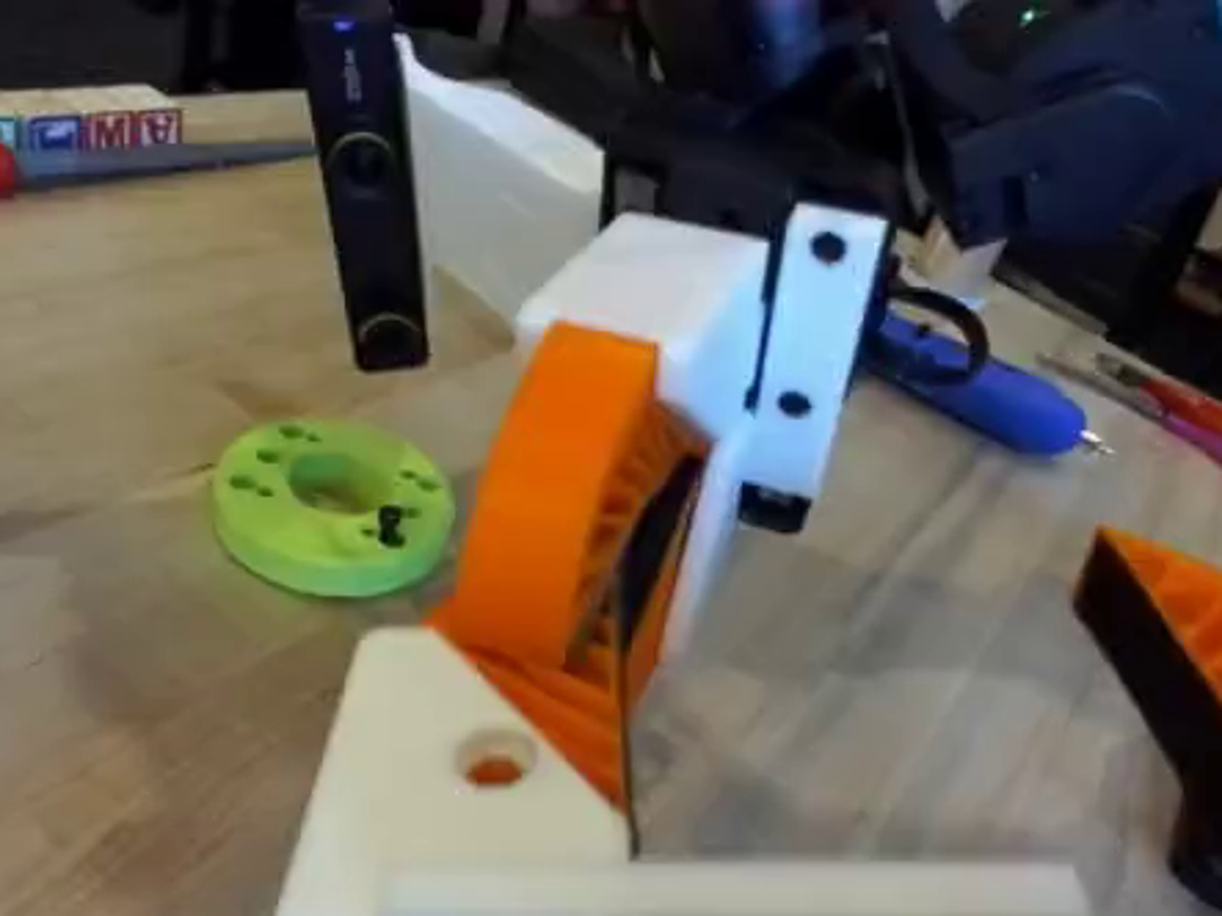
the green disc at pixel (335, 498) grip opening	86 millimeters.
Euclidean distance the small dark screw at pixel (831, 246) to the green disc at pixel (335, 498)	258 millimeters.
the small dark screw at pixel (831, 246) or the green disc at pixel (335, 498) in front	The small dark screw.
